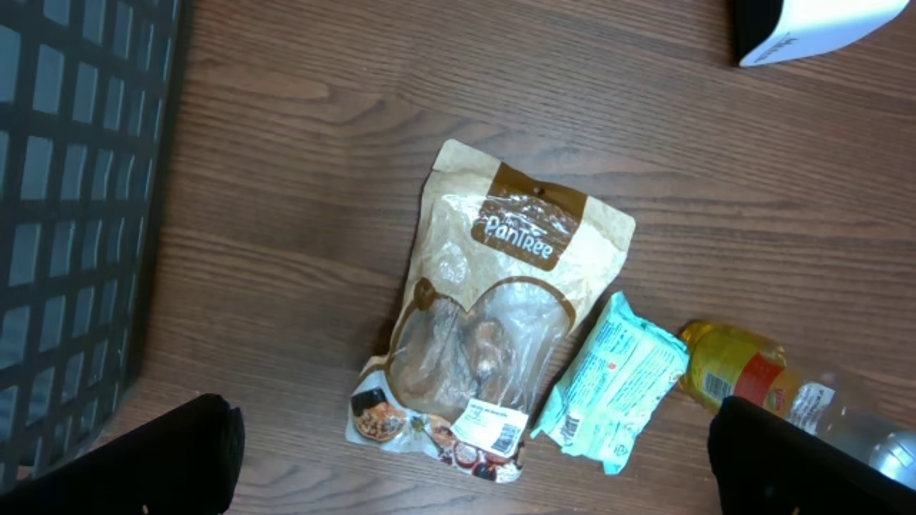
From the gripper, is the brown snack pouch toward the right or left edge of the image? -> right
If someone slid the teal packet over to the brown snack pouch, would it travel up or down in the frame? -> up
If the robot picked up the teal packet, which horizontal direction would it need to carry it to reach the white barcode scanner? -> right
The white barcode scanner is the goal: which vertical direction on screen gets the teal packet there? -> up
